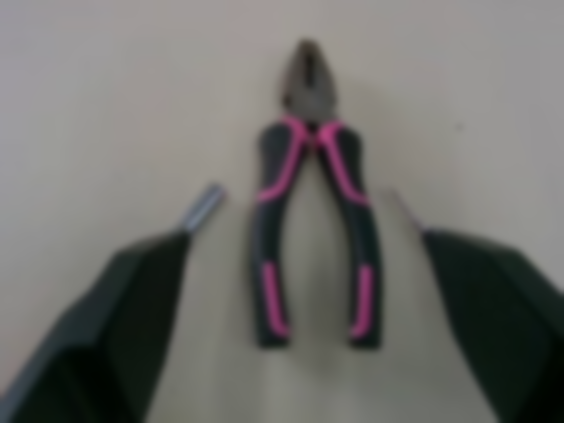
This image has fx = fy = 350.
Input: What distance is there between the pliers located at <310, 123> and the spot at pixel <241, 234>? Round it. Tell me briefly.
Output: Roughly 7 cm in a straight line.
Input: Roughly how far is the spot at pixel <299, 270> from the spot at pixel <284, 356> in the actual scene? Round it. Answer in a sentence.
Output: It comes to 4 cm.
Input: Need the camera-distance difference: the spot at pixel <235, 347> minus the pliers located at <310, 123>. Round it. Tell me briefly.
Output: -4 cm.
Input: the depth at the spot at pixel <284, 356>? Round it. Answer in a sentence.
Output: I'd estimate 14 cm.
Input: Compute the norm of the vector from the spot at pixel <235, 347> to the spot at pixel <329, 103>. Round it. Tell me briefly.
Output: Estimated: 13 cm.
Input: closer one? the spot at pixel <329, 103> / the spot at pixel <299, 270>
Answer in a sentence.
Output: That would be the spot at pixel <299, 270>.
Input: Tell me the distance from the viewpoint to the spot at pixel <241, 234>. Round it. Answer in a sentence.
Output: Its depth is about 16 cm.
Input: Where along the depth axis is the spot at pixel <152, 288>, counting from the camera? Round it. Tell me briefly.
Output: Roughly 7 cm.
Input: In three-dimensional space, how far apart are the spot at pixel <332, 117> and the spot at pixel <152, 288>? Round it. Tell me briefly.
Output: About 14 cm, straight-line.
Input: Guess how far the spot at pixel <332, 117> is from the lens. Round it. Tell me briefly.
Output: Around 18 cm.
